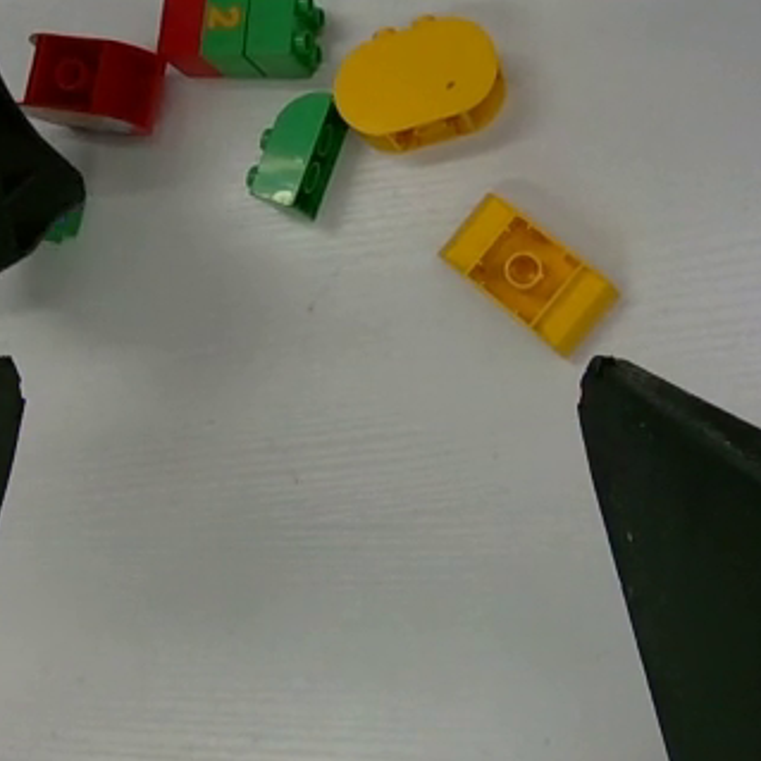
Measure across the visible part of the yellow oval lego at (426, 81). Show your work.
Actual span ≈ 6.3 cm
Edges: (336, 109), (498, 59)
Apparent span = √((498 - 336)² + (109 - 59)²) = 170 px
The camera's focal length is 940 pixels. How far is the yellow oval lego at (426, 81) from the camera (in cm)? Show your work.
Distance = focal length · actual span / apparent span = 940 · 6.3 / 170 = 34.8 cm
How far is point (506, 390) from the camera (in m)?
0.356
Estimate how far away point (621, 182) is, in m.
0.355
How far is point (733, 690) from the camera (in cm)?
9.6
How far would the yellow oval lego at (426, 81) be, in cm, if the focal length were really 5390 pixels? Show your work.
Distance = focal length · actual span / apparent span = 5390 · 6.3 / 170 = 199.7 cm
